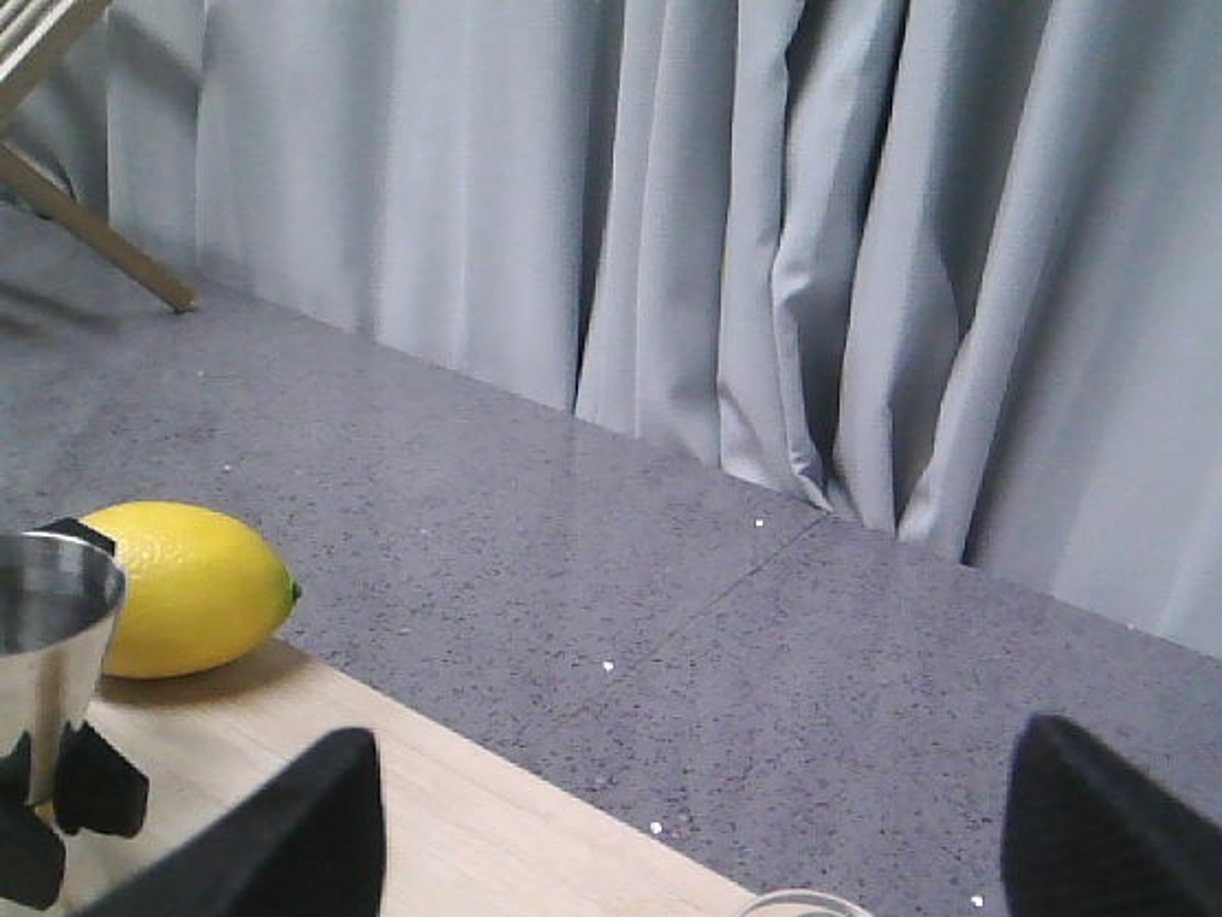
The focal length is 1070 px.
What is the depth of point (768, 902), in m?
0.277
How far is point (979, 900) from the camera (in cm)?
39.6
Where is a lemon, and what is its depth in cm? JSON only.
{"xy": [187, 583], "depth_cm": 37.9}
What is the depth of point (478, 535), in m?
0.581
